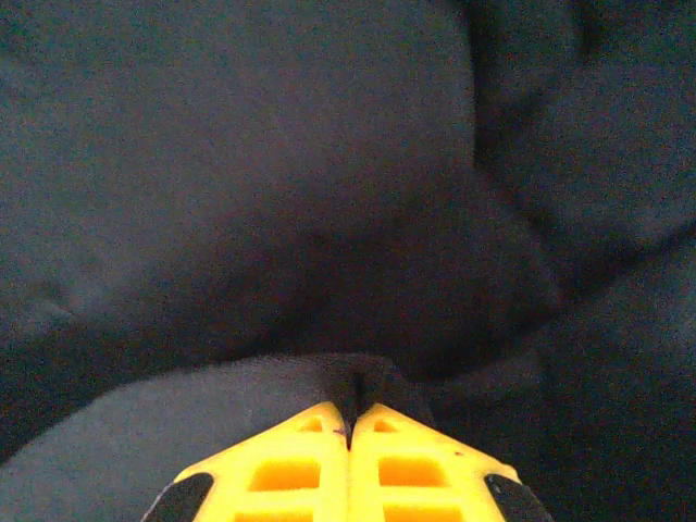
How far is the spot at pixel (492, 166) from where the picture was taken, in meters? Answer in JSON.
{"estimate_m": 0.16}
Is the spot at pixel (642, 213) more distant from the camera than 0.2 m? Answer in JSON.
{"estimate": false}
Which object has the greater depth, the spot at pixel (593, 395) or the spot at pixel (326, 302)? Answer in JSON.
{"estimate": "spot at pixel (326, 302)"}
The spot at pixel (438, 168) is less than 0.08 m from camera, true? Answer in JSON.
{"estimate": false}
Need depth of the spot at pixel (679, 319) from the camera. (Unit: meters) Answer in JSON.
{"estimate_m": 0.14}
